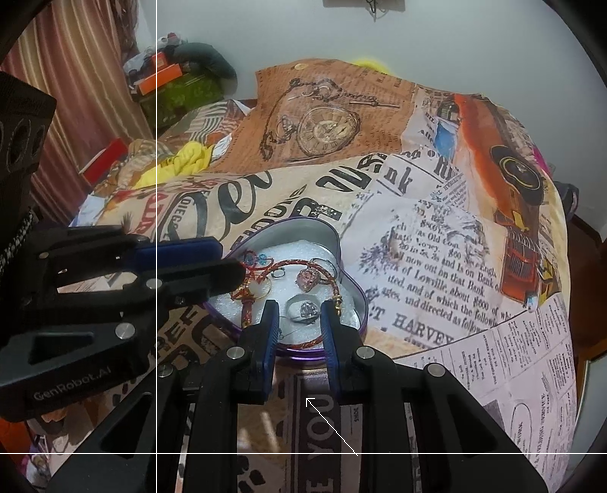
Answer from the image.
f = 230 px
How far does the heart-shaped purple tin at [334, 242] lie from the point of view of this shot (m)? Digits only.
0.159
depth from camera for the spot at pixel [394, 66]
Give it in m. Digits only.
0.850
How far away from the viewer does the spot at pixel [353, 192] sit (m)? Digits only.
0.208
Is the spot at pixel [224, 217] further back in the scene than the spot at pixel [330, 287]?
yes
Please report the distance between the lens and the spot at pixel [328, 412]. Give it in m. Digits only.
0.115
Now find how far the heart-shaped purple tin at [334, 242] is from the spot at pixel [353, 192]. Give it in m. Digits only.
0.075
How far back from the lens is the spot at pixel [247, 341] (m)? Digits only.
0.088
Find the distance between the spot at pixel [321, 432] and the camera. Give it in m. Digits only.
0.106
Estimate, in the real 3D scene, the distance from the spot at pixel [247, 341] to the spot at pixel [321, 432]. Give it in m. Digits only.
0.079
